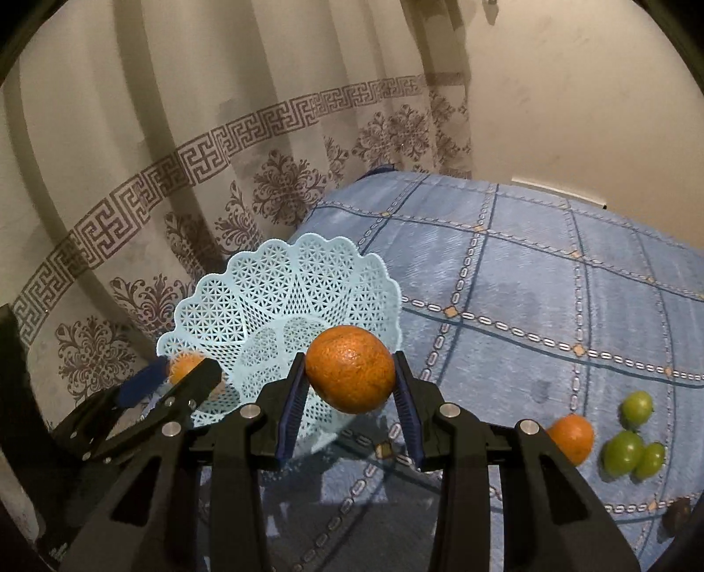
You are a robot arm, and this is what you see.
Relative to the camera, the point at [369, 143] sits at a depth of 20 in.
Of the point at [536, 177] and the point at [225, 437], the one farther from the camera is the point at [536, 177].
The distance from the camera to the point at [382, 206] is 15 in.
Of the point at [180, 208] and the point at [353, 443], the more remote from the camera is the point at [180, 208].
